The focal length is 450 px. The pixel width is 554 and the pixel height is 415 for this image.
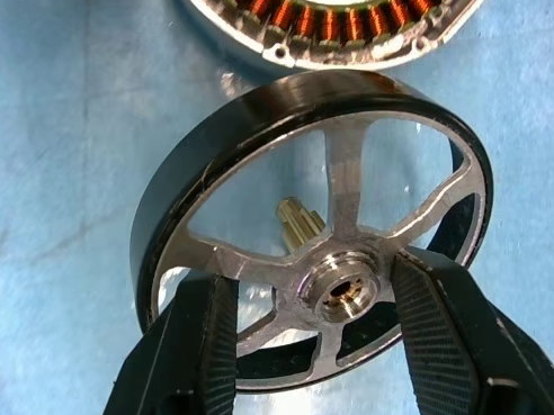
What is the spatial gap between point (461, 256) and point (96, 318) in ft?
0.41

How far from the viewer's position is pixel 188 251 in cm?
8.6

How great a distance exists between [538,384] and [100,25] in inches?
5.44

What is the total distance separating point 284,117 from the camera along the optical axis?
0.257 feet

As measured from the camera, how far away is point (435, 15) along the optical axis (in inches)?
4.59

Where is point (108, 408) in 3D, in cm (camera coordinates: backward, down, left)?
(-6.3, 2.9, 2.4)

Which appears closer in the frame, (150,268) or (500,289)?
(150,268)

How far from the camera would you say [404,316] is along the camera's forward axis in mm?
93

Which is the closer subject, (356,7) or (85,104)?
(356,7)

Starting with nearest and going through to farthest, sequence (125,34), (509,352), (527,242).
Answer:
(509,352)
(125,34)
(527,242)

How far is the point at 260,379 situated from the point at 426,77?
3.96 inches

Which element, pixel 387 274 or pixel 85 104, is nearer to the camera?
pixel 387 274

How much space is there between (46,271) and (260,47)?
0.10 meters

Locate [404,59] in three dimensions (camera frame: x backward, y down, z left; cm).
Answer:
(-12.0, -4.0, -3.5)

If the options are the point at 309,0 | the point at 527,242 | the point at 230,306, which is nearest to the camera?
the point at 230,306

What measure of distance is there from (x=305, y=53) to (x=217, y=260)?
0.06m

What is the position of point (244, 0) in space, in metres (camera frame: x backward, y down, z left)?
(-0.106, -0.050, 0.008)

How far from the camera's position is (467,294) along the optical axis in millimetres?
76

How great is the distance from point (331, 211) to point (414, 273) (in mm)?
20

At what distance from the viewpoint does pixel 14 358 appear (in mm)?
159

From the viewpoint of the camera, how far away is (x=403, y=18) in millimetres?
117

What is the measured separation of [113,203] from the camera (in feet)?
0.47

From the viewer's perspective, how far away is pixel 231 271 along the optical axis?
9.3cm
